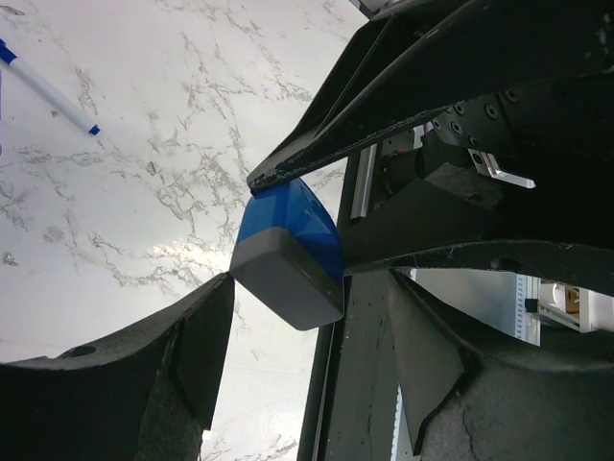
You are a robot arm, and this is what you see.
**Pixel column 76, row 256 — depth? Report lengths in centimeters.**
Depth: 29.6 centimeters.

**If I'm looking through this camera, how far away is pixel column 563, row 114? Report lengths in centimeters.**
Depth: 9.7 centimeters.

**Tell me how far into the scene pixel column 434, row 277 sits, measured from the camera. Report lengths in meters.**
It's roughly 0.594 meters from the lens.

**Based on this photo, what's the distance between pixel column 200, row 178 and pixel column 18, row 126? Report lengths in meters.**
Somewhere around 0.146 meters.

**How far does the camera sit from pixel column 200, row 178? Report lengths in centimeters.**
Roughly 37.0 centimeters.

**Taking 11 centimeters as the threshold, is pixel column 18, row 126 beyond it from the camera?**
Yes.

